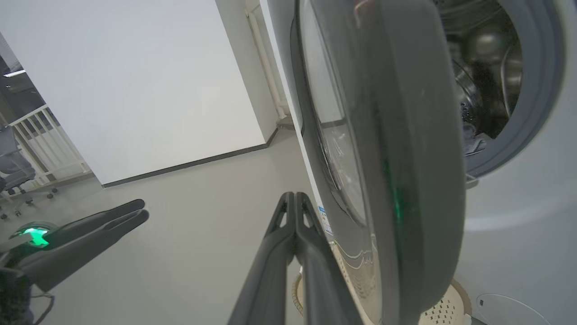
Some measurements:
does pixel (x=522, y=147) sit closer to the lens than pixel (x=496, y=290) does
Return a boolean.

true

Compare the depth of pixel (x=534, y=145) and pixel (x=473, y=285); which is closer to the camera?

pixel (x=534, y=145)

Please compute the straight-line distance between pixel (x=496, y=290) and pixel (x=457, y=297).

about 57 millimeters

